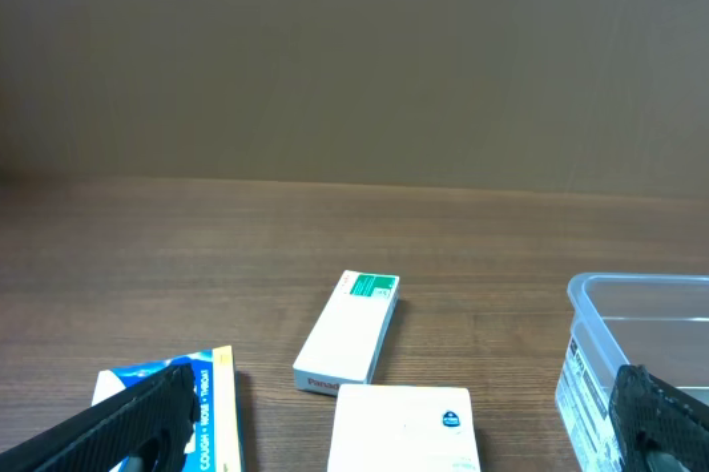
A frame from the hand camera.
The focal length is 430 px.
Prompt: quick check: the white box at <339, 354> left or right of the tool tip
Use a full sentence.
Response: The lateral correction needed for the white box at <339, 354> is to the left.

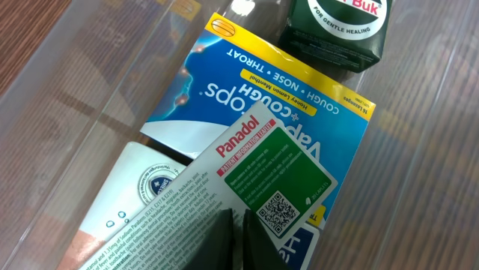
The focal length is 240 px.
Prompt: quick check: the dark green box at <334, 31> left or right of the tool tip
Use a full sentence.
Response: The lateral correction needed for the dark green box at <334, 31> is to the right.

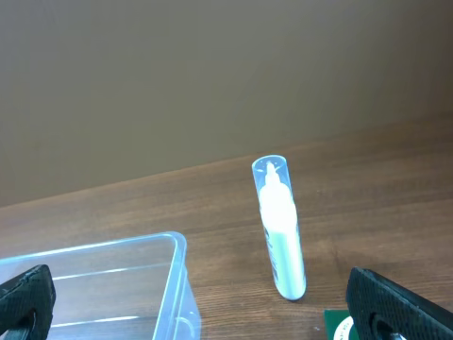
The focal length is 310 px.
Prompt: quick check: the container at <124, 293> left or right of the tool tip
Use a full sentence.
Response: The lateral correction needed for the container at <124, 293> is to the left.

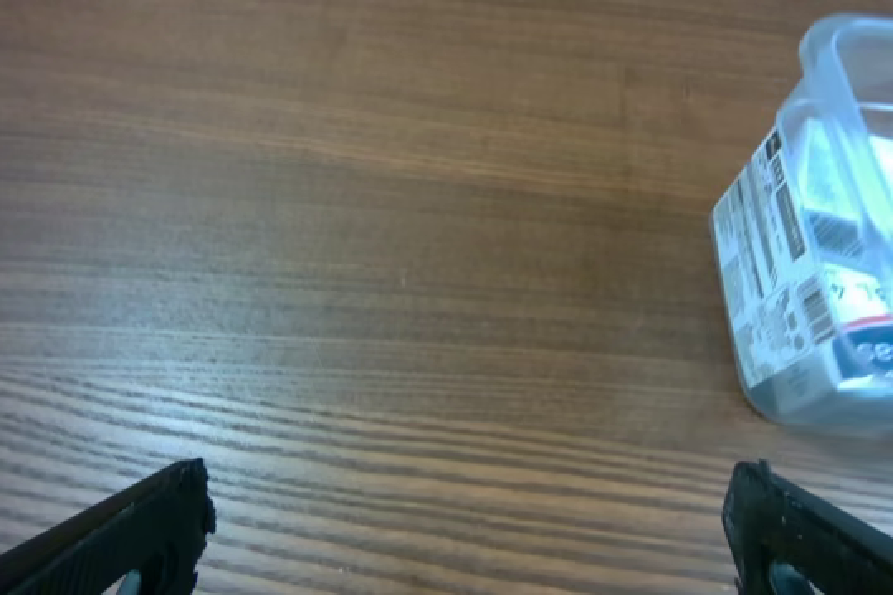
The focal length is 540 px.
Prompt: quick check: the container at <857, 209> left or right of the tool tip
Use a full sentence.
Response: The lateral correction needed for the container at <857, 209> is to the right.

